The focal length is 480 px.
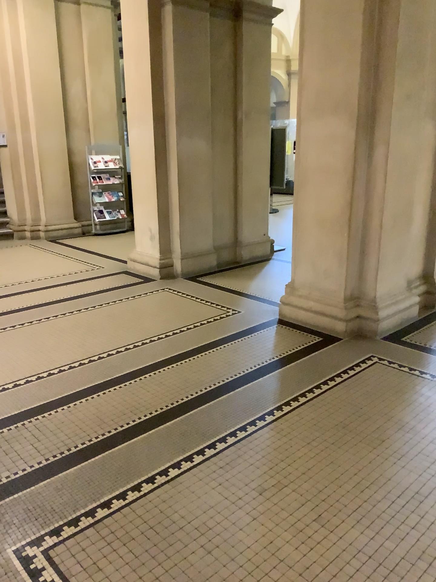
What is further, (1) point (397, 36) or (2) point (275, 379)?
(1) point (397, 36)

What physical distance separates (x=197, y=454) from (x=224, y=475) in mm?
211

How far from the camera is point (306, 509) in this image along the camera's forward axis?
2.11 meters

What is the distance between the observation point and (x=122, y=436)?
2.66m

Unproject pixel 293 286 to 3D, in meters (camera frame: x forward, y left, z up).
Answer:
(4.45, -0.70, -0.02)

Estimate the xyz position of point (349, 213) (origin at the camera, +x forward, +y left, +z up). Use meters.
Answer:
(3.98, -1.10, 0.58)

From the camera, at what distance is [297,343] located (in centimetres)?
394

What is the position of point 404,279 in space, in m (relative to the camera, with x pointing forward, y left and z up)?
(4.26, -1.65, 0.04)

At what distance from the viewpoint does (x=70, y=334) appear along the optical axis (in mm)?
4145

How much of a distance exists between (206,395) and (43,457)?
106 centimetres

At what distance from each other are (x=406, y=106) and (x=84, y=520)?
3645 mm

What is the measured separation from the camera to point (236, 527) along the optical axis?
79.1 inches

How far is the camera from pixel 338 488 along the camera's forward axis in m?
2.23

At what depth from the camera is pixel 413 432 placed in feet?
8.71

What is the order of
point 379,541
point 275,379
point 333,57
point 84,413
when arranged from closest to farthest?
point 379,541, point 84,413, point 275,379, point 333,57

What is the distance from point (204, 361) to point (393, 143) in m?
2.29

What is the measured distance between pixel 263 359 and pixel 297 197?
149 cm

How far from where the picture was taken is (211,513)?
2.08m

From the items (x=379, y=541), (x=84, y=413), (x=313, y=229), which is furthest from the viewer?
(x=313, y=229)

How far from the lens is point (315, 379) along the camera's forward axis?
130 inches

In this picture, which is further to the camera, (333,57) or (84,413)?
(333,57)

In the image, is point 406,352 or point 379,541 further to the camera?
point 406,352

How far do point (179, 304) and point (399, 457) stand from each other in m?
2.84
